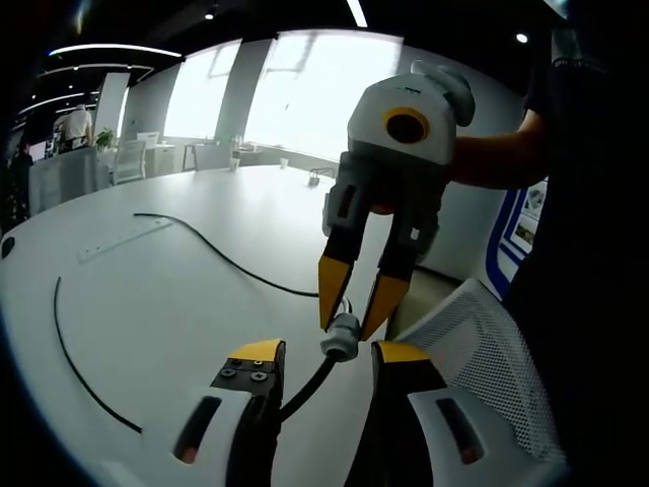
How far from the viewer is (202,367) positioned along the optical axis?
0.637 ft

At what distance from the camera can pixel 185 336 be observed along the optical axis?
0.223 meters

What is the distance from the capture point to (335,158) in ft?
8.051

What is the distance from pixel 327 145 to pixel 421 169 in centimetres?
257.9

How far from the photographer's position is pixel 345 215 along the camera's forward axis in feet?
0.495

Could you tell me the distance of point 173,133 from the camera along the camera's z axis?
3.110m

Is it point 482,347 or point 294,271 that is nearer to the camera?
point 482,347

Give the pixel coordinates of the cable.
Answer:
[305,390]

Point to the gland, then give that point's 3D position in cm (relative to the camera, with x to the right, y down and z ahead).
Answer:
(342, 338), at (0.8, 5.4, 11.7)

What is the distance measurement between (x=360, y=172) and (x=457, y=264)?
257.3cm

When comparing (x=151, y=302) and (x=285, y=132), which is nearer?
(x=151, y=302)

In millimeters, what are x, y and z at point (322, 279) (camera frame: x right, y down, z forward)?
(-3, 22, 142)

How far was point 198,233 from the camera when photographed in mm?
459

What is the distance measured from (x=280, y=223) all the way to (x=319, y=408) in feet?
1.762

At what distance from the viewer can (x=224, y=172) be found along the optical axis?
3.832ft

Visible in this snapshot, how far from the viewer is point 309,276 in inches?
17.18

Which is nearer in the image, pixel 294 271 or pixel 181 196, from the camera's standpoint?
pixel 294 271

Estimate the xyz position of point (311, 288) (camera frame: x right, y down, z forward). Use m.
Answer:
(-0.030, 0.081, 0.400)

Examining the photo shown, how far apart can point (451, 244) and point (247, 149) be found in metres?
2.818
